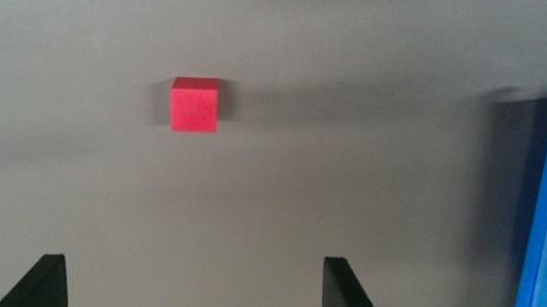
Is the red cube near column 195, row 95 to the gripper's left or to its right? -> left
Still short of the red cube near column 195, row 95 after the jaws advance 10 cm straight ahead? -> yes
